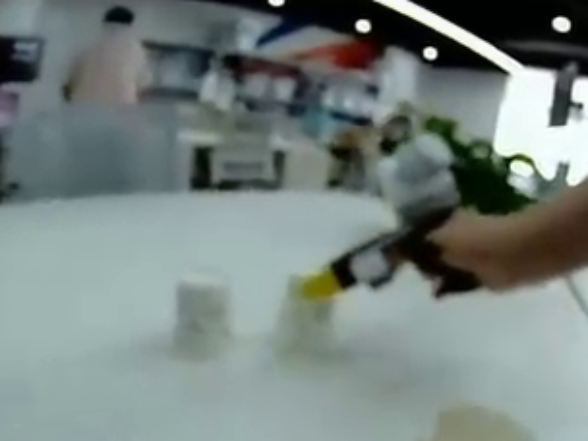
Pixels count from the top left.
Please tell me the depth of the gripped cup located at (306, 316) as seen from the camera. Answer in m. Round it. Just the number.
0.42
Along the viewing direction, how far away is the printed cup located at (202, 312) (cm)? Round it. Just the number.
39
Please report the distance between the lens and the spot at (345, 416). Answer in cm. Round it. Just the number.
34
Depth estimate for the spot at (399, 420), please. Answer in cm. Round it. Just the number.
34
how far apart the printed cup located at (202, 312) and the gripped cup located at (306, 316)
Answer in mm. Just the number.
110
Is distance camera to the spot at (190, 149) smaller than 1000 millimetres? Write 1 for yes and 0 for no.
0
